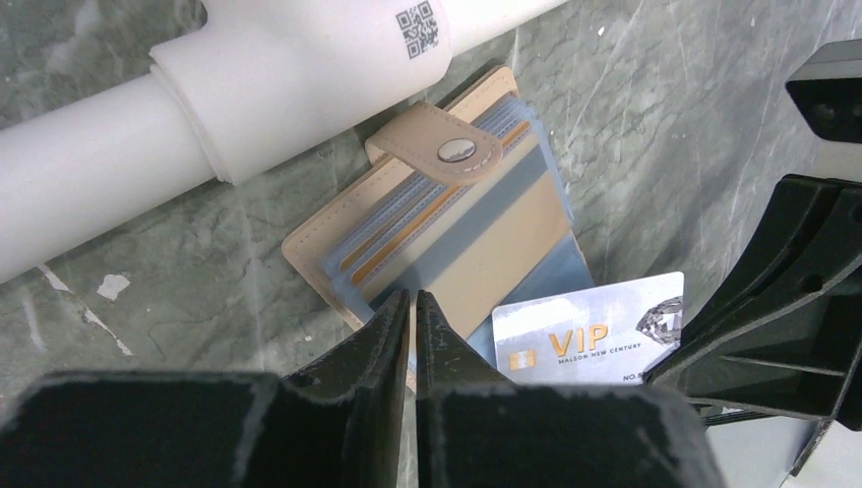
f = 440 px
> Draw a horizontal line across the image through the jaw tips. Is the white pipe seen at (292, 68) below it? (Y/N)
N
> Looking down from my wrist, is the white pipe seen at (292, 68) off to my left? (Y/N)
Y
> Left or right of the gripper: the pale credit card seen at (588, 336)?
right
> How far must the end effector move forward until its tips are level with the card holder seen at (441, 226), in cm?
2.0
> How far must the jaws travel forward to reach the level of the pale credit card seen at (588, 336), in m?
0.012
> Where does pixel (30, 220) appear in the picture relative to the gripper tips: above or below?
above
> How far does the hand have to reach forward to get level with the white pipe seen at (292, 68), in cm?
1.0
